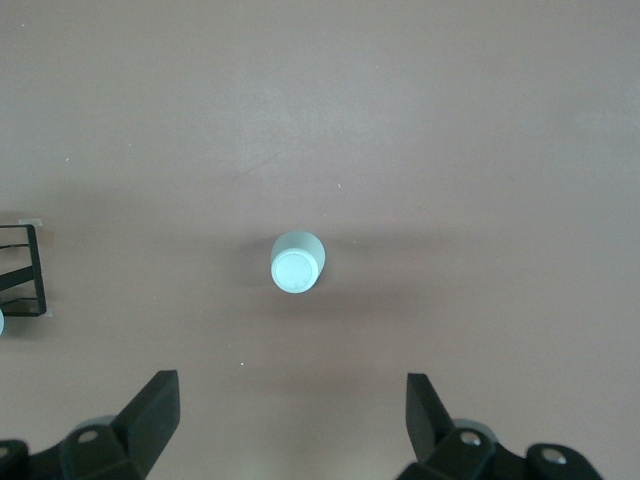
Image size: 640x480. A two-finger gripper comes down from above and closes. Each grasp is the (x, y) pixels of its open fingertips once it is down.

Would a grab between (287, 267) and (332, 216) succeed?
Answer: No

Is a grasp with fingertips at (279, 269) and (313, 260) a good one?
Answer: No

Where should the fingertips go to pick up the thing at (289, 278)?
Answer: [[266, 254], [326, 268]]

